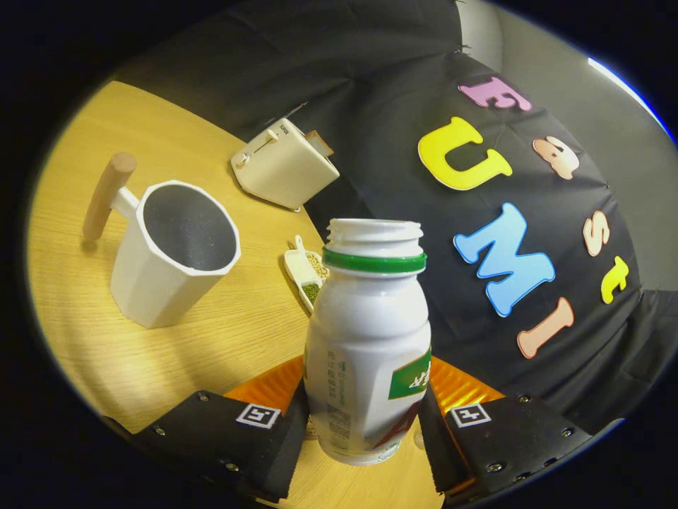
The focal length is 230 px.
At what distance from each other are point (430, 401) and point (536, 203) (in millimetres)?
849

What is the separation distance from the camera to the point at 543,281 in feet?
1.792

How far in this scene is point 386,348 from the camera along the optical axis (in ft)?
0.243

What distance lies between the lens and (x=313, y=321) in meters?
0.090

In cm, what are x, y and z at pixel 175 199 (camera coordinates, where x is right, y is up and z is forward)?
(-11.9, 4.6, 13.1)

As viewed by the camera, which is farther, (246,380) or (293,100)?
(293,100)

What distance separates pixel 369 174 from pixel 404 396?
2.554 ft

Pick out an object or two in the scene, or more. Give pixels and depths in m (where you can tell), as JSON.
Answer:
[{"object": "green neck ring", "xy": [375, 263]}, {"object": "orange ribbed coaster", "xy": [273, 385], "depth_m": 0.096}, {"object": "wooden handle", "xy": [106, 195]}]

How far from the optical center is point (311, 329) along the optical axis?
90 millimetres

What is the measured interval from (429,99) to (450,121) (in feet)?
0.577

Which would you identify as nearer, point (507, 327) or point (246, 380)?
point (246, 380)

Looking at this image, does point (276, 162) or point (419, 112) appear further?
point (419, 112)

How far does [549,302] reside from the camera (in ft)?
1.746

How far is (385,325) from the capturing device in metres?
0.075

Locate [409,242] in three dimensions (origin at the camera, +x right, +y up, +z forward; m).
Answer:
(0.025, 0.005, 0.080)

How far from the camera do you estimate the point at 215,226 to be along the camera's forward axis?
15.2 centimetres

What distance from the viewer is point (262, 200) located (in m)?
0.518

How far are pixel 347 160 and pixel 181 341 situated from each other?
2.636ft
